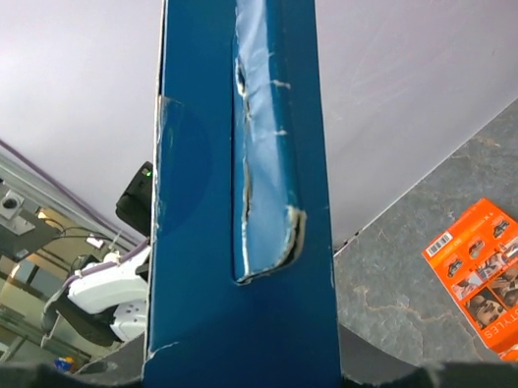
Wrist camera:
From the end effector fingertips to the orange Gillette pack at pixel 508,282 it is 13 in.
